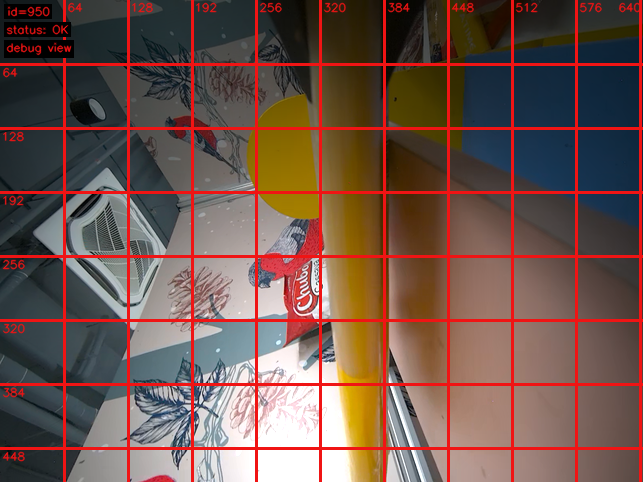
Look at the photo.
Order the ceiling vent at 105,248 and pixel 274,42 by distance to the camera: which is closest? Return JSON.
{"estimate": "pixel 274,42"}
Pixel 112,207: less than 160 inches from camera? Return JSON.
{"estimate": true}
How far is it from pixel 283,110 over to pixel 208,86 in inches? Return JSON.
{"estimate_in": 22.5}
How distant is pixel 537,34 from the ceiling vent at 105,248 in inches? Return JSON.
{"estimate_in": 107.0}
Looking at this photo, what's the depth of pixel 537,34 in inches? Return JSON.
{"estimate_in": 17.4}
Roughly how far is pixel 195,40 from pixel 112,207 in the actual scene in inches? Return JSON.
{"estimate_in": 84.0}
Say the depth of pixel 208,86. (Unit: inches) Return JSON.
{"estimate_in": 34.4}
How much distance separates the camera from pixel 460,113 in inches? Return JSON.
{"estimate_in": 18.7}
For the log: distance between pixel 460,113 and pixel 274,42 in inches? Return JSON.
{"estimate_in": 24.8}
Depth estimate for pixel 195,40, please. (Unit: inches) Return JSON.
{"estimate_in": 31.8}
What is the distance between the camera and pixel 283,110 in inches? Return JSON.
{"estimate_in": 17.5}
